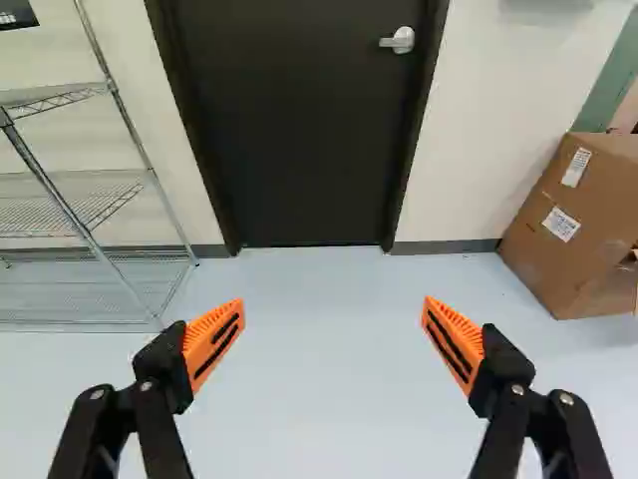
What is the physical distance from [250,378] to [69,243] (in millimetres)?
1483

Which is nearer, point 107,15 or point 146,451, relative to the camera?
point 146,451

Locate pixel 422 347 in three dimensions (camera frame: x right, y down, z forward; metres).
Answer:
(0.409, 0.418, 1.018)

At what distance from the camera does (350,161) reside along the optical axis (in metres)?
1.21

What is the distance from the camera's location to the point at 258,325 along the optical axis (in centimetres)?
110.6

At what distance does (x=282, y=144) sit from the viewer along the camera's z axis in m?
1.17

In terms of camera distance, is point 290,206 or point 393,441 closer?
point 393,441

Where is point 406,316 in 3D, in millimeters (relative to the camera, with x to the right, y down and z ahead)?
(378, 317, 1135)

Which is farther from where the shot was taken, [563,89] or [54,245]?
[54,245]

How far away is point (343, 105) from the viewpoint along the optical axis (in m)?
1.05

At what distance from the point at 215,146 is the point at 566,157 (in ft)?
5.24

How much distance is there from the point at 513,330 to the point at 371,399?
2.402 feet

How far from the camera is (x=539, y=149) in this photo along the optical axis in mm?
1089

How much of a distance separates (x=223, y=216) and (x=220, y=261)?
309mm

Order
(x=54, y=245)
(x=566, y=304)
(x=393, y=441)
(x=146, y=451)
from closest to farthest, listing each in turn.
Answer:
(x=146, y=451)
(x=393, y=441)
(x=566, y=304)
(x=54, y=245)

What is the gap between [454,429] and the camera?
799mm

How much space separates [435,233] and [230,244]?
1.21 m

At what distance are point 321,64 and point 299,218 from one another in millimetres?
739

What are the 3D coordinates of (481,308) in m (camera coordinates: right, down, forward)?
(0.758, 0.285, 1.156)

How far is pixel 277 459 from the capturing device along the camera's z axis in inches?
29.29

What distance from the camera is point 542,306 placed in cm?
115.3

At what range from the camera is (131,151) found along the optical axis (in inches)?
43.41

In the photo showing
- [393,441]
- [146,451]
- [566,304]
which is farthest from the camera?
[566,304]
